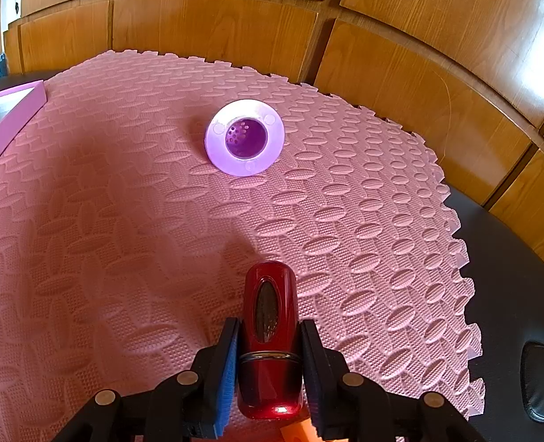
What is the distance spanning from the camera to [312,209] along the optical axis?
0.636 feet

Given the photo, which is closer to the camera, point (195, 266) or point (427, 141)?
point (195, 266)

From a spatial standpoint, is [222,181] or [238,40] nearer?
[222,181]

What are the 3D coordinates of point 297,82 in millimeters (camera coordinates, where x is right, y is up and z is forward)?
(39, 214, 383)

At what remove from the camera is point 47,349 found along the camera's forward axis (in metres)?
0.088

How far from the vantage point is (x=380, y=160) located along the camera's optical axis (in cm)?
27.3

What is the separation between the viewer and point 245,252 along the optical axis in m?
0.156

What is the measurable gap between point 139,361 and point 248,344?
0.176ft

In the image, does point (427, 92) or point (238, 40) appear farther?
point (238, 40)

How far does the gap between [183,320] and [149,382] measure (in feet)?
0.114

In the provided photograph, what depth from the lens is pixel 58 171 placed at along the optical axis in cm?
16.3

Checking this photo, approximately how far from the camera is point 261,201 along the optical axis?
187 millimetres

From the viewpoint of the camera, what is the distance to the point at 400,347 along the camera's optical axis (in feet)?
0.450

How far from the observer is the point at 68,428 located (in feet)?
0.133

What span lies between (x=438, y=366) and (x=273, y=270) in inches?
4.97

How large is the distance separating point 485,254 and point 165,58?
0.510 meters

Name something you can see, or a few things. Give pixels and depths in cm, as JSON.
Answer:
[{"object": "red bottle", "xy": [271, 331], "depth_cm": 10.1}]

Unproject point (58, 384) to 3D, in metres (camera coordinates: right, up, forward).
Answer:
(-0.100, -0.071, 0.080)
